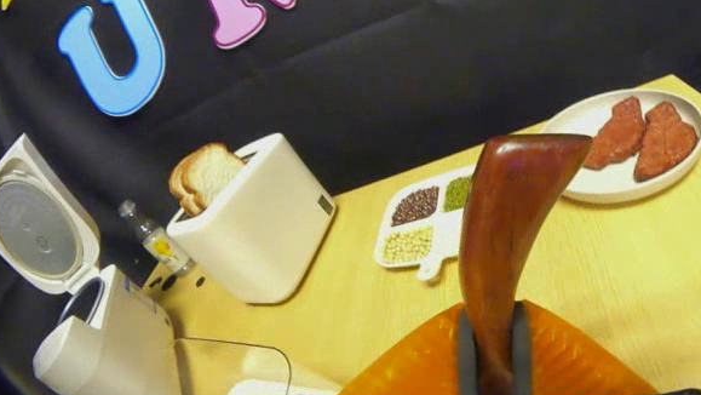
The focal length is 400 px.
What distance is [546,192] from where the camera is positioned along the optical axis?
0.084 m

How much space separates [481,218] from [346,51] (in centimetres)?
57.6

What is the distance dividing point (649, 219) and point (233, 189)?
0.444m

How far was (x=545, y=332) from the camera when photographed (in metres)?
0.102

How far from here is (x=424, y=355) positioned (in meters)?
0.104

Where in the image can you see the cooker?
(107, 355)

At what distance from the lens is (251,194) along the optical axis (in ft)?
1.576

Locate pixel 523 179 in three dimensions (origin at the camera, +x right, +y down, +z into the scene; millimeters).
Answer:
(40, -4, 84)

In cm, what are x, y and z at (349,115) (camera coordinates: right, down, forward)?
(-0.5, -15.9, 66.7)

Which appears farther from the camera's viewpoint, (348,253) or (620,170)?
(348,253)

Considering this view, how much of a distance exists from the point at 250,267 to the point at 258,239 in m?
0.041

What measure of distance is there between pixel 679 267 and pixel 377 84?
0.539 meters

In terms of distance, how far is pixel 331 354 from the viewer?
1.214ft

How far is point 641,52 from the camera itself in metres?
0.476

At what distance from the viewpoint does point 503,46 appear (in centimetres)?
53.4

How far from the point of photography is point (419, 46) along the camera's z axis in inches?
22.31

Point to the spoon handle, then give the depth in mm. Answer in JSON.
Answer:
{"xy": [506, 210], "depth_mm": 88}

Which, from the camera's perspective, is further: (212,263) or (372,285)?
(212,263)
